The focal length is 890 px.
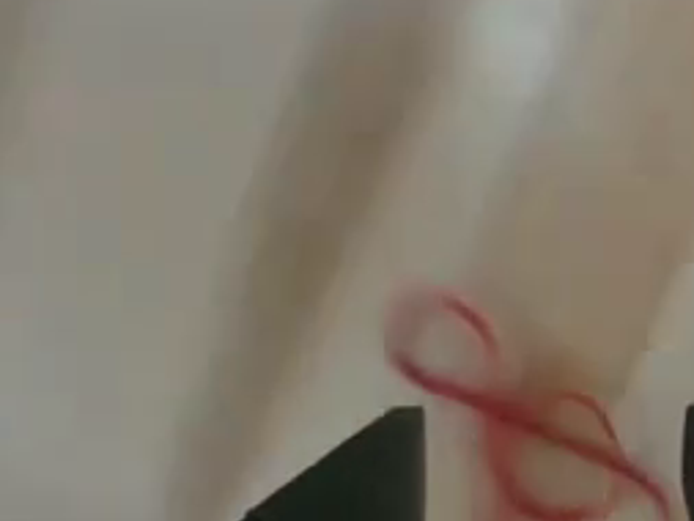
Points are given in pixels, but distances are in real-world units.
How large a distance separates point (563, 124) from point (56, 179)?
0.099 m

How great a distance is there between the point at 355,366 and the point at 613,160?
0.068m

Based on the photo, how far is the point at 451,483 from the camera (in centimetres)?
19.0

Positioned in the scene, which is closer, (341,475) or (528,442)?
(341,475)

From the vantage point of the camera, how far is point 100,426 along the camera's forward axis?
187mm

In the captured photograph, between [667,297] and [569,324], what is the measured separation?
22 mm

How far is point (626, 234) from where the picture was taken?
181mm

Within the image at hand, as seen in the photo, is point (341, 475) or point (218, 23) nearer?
point (341, 475)

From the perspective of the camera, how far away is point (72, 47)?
174mm

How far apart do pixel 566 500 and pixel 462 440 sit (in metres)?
0.028

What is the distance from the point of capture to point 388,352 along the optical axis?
18.5cm

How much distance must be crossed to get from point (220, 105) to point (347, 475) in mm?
107

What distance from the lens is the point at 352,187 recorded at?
0.179 metres

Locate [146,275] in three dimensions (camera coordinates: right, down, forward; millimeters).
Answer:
(-38, 3, 182)

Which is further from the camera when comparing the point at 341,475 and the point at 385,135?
the point at 385,135

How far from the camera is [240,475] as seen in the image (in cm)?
19.0

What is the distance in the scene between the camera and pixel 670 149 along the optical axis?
0.177 m

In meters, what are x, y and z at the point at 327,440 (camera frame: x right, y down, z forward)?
(-0.003, 0.038, 0.188)

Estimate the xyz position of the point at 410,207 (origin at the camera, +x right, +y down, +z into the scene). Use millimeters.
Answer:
(13, -11, 180)

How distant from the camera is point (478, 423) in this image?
0.188 m

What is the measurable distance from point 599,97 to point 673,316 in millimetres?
50
